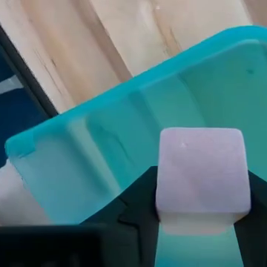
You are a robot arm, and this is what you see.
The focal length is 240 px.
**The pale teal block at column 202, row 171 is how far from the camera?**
around 8.0 cm

